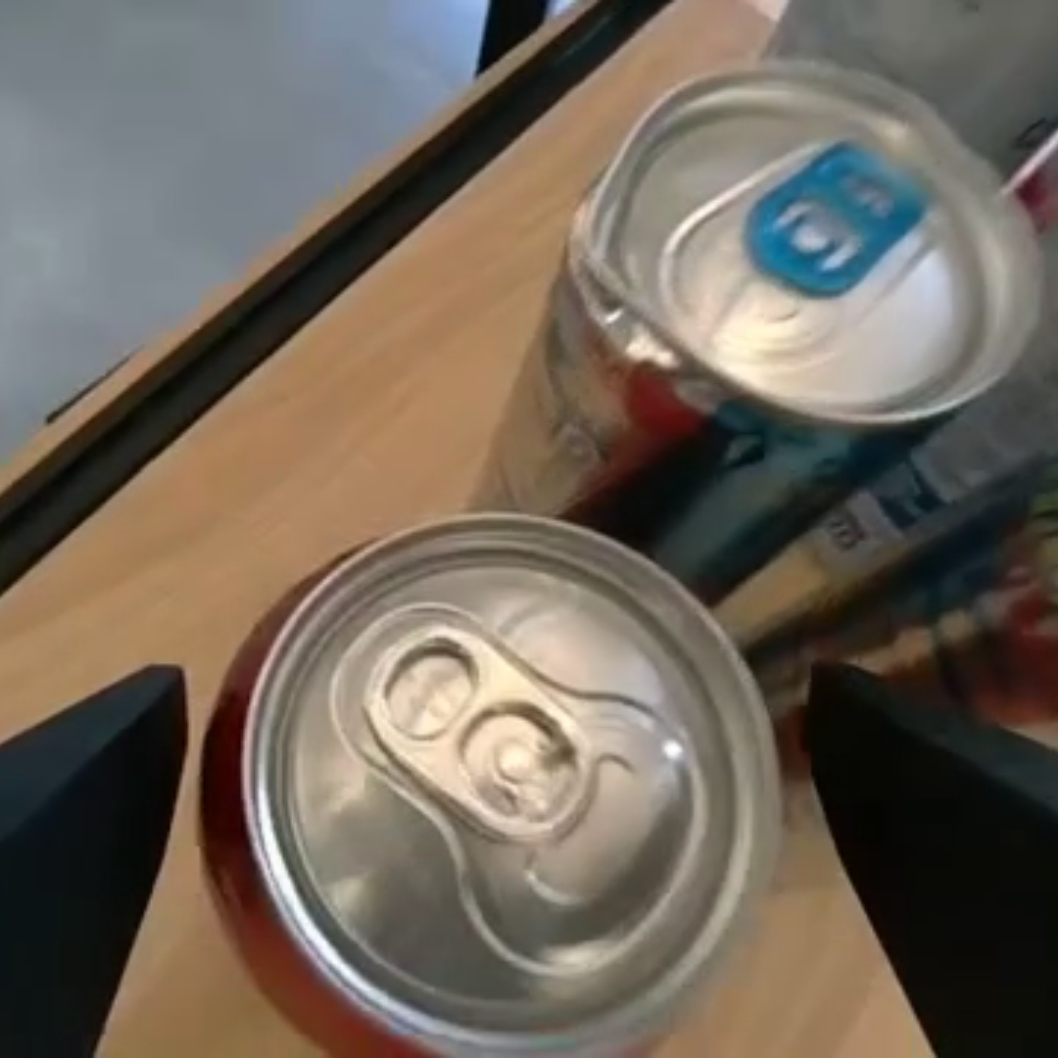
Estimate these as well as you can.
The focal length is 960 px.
Which way should the wrist camera pan, right or left, to bring the lid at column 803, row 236 to the middle of the image?

Right.

Of two statements, 'the lid is left of the centre' and 'the lid is right of the centre', which is false, the first or the second?

The first.

